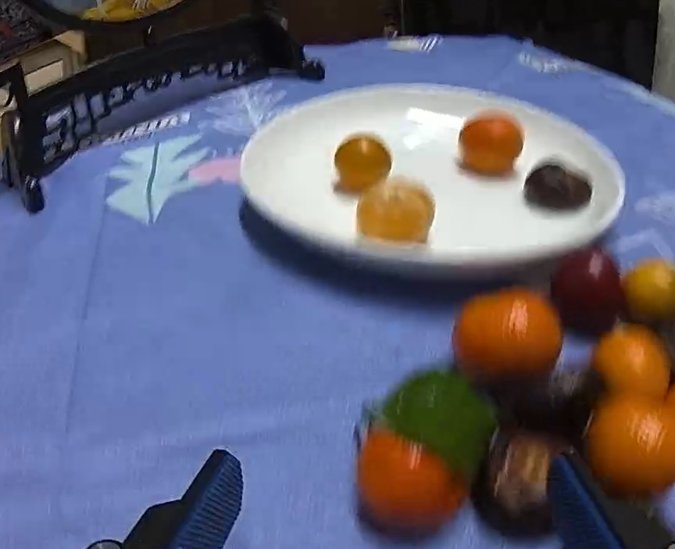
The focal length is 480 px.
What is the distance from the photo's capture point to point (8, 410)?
198 mm

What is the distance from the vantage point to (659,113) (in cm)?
47.8

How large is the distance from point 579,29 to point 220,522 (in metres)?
1.687

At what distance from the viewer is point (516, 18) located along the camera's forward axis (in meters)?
1.250

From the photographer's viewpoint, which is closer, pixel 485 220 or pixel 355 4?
pixel 485 220

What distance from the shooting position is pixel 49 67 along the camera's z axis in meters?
1.018

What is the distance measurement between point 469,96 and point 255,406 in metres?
0.333

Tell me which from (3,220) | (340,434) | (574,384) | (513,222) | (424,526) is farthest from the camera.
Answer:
(3,220)

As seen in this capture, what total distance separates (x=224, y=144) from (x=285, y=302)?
0.795 feet

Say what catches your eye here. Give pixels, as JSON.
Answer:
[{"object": "white plate", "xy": [283, 195]}]

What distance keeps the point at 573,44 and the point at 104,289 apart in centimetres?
158.8

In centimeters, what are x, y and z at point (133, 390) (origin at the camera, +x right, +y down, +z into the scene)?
(-9.7, 5.1, 20.6)

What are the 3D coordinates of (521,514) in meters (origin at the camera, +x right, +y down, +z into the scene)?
(0.059, 0.078, 0.134)

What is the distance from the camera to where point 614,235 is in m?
0.285

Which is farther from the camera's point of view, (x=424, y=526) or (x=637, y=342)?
(x=637, y=342)

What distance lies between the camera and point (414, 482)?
0.131 metres

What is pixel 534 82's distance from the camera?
0.547 metres

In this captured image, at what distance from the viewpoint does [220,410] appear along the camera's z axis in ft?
0.641
